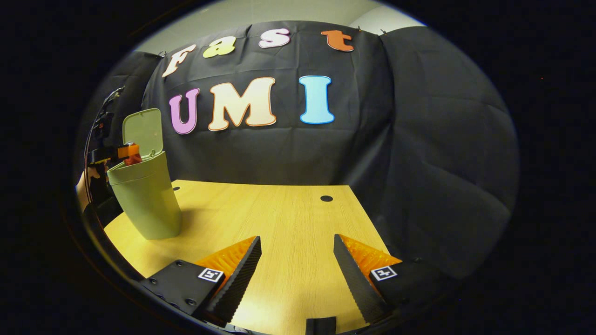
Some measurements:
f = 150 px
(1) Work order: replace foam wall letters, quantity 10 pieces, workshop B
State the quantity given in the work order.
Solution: 10 pieces
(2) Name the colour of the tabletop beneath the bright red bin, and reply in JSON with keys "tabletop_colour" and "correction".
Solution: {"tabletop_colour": "light yellowish wood", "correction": "The bin is olive green, not bright red."}
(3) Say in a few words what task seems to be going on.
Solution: Possibly handling a lidded bin
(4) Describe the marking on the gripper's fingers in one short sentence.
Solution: Each finger has a square black-and-white marker on it.
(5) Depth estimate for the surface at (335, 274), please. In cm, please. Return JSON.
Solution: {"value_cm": 29.0}
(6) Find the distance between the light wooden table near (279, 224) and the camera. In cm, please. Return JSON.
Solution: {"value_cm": 52.0}
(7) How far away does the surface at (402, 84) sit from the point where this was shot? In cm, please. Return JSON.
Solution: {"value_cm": 55.8}
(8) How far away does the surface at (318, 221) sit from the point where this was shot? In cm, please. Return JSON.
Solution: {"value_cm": 53.5}
